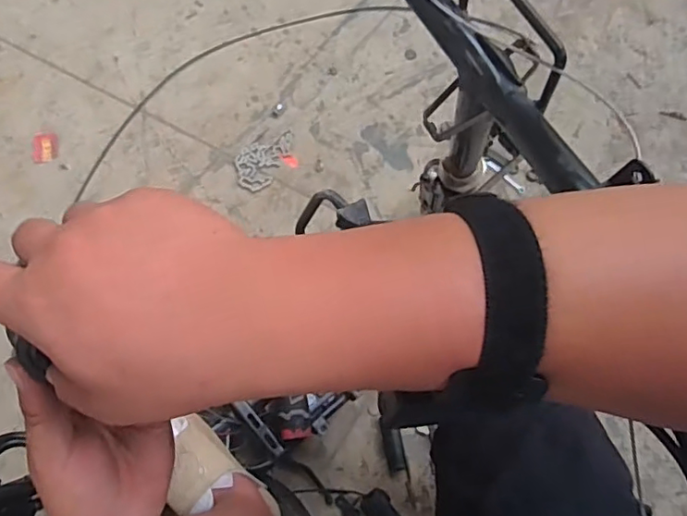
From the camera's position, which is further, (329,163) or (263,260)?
(329,163)

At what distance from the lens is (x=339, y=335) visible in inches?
7.76

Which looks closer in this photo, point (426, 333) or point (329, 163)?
point (426, 333)

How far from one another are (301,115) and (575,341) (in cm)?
117.9

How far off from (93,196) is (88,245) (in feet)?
3.491

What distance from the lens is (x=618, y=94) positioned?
4.515 ft

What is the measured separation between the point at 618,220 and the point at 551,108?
129.0 cm

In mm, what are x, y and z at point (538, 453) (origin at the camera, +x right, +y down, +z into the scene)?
(176, 177, 516)

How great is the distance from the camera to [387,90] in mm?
1338

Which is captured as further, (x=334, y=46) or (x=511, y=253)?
(x=334, y=46)

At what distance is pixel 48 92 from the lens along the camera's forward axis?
127.1cm

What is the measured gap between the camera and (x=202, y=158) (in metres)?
1.245

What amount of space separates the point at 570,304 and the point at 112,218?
0.176 meters

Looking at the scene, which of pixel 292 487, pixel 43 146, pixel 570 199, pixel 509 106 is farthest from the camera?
pixel 43 146

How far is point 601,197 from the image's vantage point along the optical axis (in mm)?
224

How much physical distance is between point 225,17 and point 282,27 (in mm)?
143

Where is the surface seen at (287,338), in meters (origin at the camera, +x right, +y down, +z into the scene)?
(-0.020, 0.028, 0.197)

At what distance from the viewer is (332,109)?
1325 mm

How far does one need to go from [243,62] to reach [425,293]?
4.208 feet

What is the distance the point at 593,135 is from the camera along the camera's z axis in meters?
1.349

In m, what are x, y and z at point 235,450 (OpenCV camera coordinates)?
(-0.183, 0.326, 0.934)

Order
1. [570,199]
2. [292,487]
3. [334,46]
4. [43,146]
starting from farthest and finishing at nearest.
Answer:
[334,46], [43,146], [292,487], [570,199]

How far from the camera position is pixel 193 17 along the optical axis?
4.596ft
